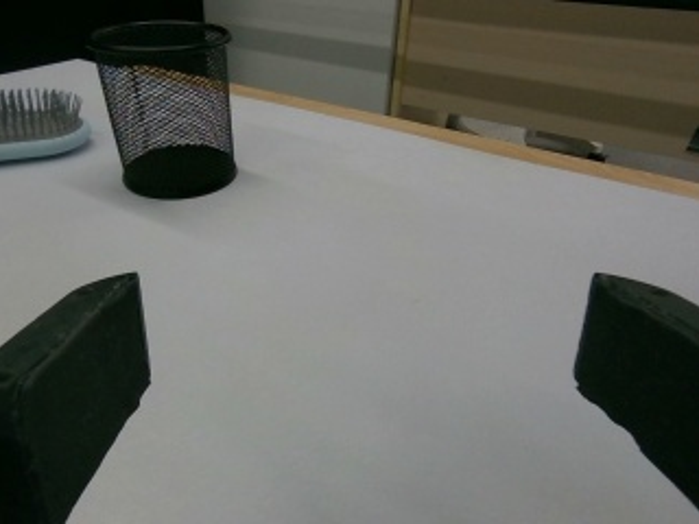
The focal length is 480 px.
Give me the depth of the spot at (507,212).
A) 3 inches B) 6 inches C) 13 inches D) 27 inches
C
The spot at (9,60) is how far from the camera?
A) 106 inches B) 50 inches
B
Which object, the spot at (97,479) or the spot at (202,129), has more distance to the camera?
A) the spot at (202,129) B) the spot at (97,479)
A
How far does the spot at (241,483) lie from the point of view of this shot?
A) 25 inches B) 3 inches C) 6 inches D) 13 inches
C
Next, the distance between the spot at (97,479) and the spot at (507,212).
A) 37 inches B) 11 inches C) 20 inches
B
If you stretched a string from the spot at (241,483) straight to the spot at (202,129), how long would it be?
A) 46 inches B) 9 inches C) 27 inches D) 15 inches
B
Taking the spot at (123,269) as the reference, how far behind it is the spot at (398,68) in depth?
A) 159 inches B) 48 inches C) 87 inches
B
